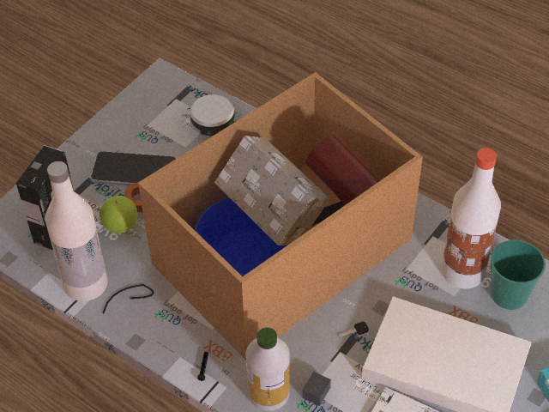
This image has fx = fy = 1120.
Prompt: How long is the mug located at x=340, y=169, as best you can tell?
Response: I make the mug located at x=340, y=169 about 0.11 m.

Prompt: What gripper opening do I need for the bottle located at x=74, y=239?
Response: About 0.07 m across.

Prompt: width of the mug located at x=340, y=169?
Response: It measures about 0.07 m.

